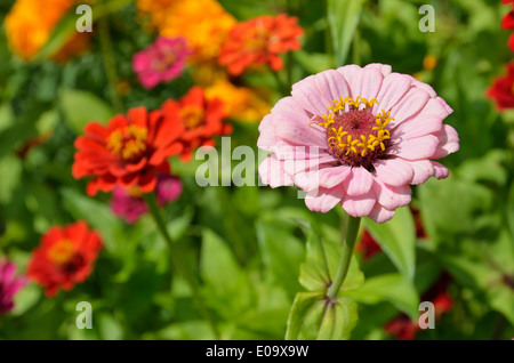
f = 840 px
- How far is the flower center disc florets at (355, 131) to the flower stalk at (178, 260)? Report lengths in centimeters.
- roughly 10.9 cm
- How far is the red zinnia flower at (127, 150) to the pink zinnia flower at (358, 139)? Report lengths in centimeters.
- roughly 10.4 cm
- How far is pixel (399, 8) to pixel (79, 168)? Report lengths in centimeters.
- roughly 22.7 cm
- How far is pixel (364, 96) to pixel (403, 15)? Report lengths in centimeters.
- roughly 19.4 cm
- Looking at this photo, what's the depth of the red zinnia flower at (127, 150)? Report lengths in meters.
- Looks like 0.341 m.
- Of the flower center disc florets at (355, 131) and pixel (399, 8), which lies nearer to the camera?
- Closer: the flower center disc florets at (355, 131)
